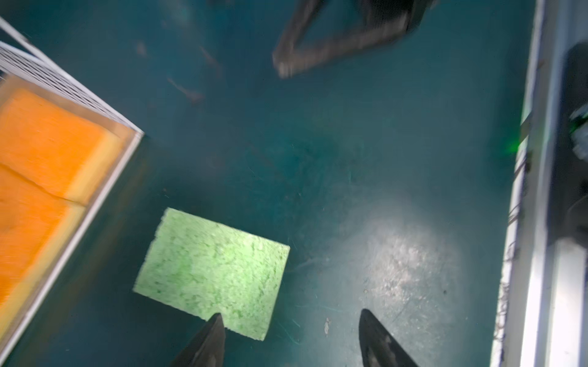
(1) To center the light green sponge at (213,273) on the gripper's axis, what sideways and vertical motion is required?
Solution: Move the gripper 6.2 centimeters left and 3.6 centimeters down.
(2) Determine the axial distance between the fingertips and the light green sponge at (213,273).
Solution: 6.8 centimeters.
